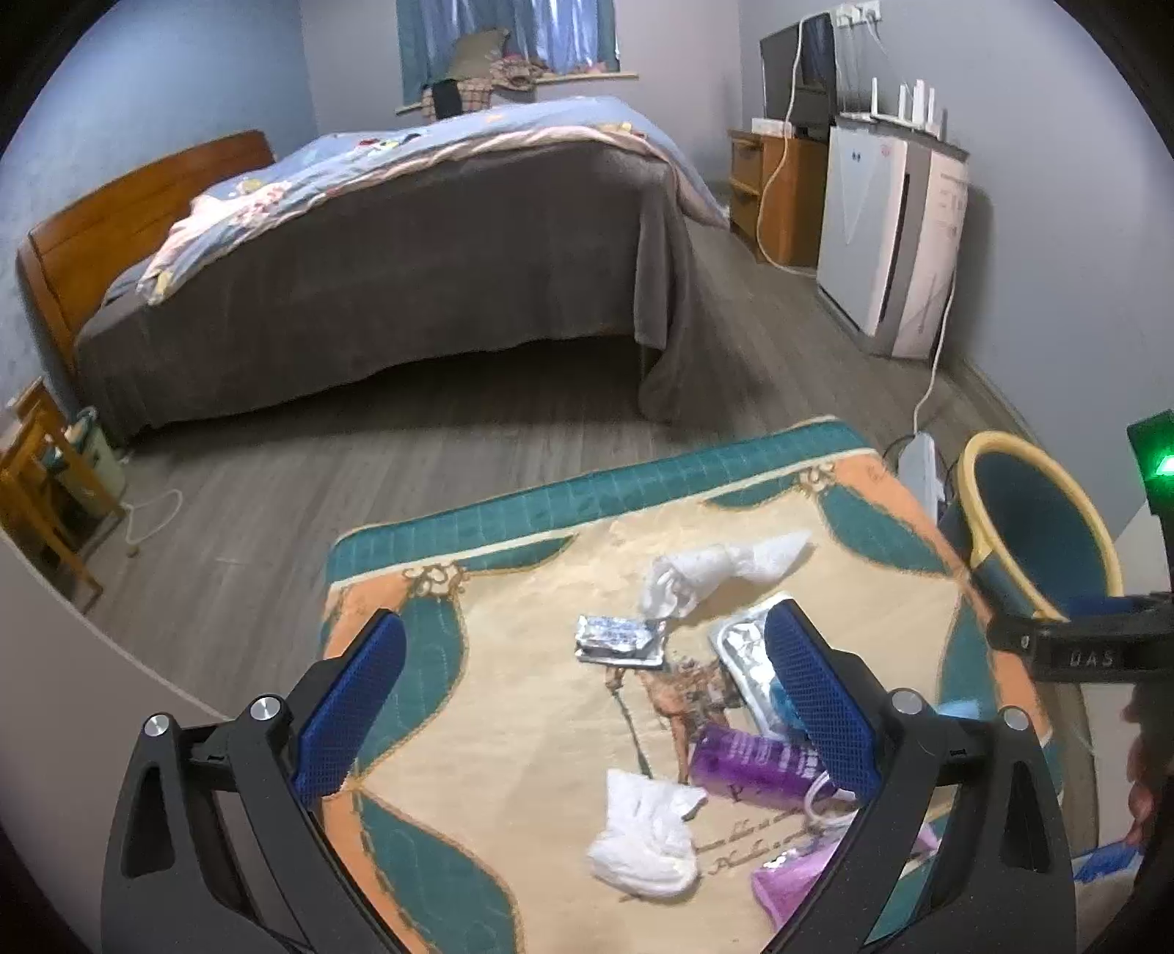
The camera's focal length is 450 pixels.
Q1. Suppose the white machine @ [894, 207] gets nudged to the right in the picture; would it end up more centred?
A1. No

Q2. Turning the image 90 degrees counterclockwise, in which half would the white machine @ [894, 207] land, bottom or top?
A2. Top

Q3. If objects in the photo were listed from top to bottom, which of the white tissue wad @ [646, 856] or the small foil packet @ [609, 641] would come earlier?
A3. The small foil packet

